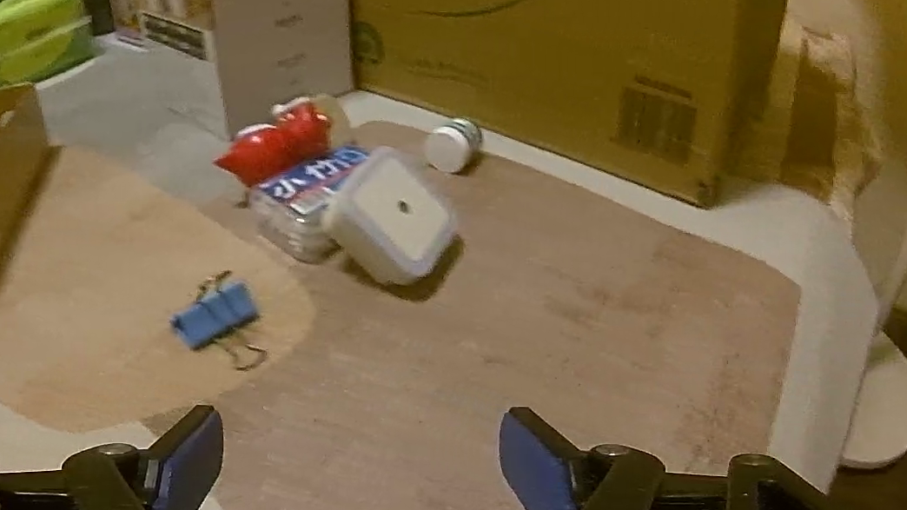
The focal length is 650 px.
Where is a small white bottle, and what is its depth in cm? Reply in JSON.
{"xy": [450, 145], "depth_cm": 43.0}
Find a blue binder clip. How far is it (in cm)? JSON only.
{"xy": [215, 317], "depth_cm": 32.4}
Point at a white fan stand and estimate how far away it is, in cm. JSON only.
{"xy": [903, 259], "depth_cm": 64.1}
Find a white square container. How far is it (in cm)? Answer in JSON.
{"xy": [393, 218], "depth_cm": 33.9}
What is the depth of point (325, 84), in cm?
53.3
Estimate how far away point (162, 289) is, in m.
0.36
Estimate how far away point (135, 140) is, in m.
0.51
